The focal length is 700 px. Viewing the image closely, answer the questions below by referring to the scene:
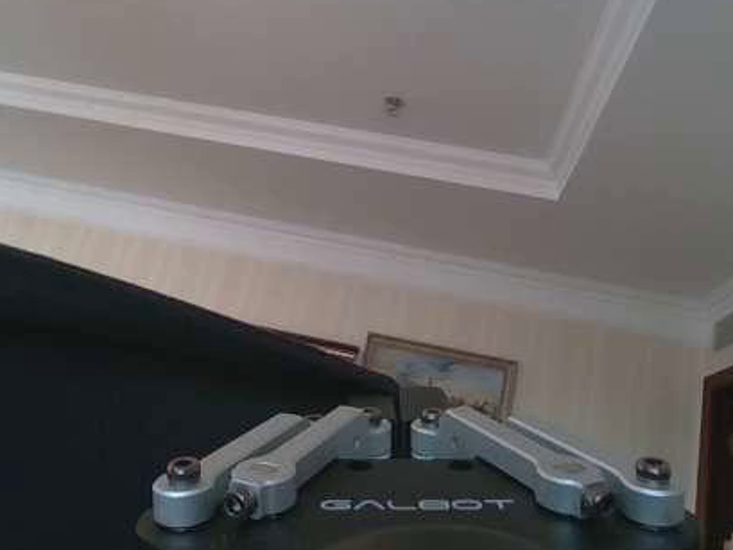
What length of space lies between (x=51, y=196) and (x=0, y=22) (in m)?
1.56

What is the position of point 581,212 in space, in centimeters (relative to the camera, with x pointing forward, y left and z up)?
(306.2, -93.7, 27.6)

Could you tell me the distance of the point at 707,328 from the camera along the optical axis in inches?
147.02

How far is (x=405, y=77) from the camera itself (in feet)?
8.47

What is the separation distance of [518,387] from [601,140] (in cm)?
163.3

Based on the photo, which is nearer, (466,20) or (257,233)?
(466,20)

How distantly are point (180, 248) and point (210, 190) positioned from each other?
1.524ft

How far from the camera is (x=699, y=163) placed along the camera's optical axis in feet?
8.19

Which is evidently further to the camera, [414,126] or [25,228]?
[25,228]

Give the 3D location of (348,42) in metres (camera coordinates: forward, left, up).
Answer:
(2.442, 0.064, 0.826)

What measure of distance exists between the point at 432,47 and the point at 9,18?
1728mm

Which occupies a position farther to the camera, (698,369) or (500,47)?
(698,369)

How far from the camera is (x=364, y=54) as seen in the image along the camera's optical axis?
2497 millimetres

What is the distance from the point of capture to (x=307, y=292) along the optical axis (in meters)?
3.94

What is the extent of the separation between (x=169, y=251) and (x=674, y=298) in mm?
2819

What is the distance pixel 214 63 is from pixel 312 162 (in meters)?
0.63

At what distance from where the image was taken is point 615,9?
199.1cm

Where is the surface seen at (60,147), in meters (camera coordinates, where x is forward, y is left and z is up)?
(3.637, 1.614, 0.672)

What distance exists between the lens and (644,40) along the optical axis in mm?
1949

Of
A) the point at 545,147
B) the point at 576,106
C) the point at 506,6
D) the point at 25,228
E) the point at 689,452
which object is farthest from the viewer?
the point at 25,228

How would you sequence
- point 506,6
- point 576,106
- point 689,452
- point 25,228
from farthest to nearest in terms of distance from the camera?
point 25,228 > point 689,452 > point 576,106 > point 506,6

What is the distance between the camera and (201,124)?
3154mm

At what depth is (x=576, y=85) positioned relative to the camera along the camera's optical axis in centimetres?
240.5
